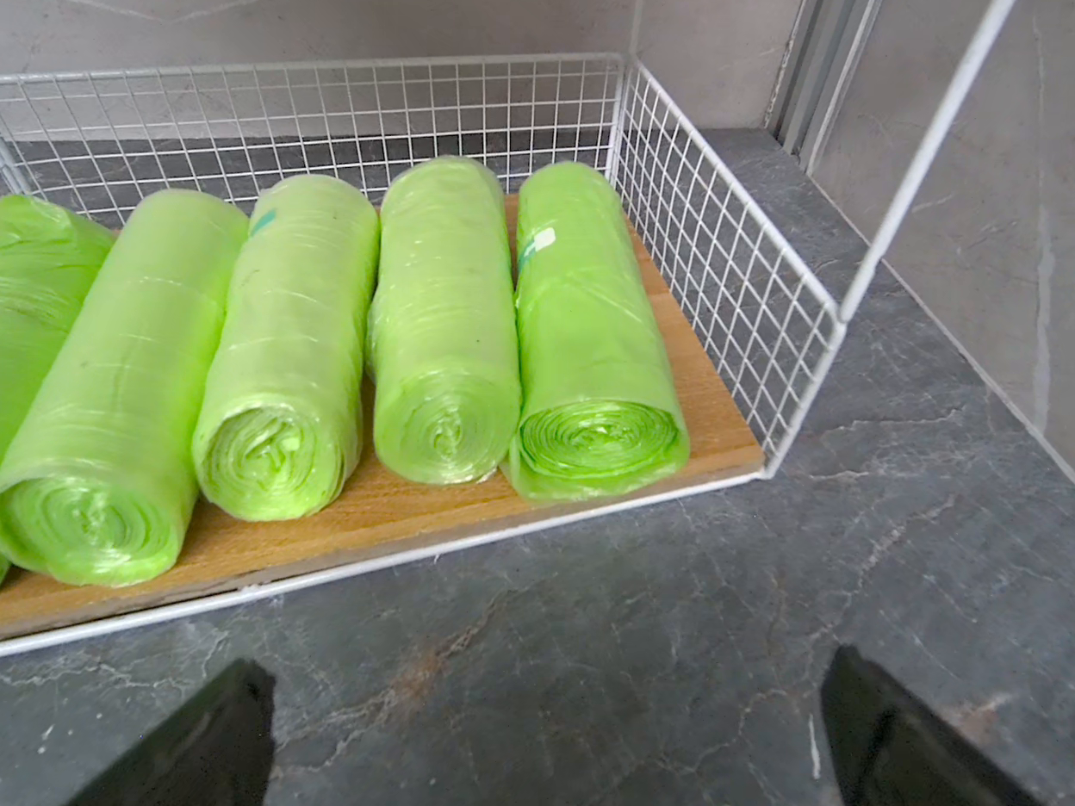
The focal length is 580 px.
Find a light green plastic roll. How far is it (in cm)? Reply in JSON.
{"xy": [90, 505], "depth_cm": 15.4}
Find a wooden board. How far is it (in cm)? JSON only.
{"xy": [388, 516], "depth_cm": 19.6}
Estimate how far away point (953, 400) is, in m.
0.27
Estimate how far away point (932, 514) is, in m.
0.22
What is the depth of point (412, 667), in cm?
17.6
